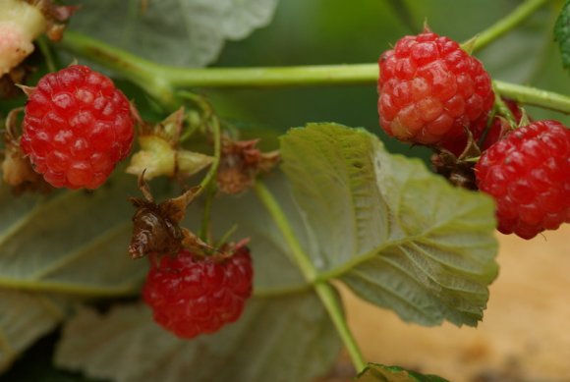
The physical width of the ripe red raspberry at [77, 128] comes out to 0.7in.
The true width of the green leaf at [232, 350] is 1.6in.
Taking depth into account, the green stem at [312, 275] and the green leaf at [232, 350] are 1.4in apart.
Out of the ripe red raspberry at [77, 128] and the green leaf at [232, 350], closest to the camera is the ripe red raspberry.
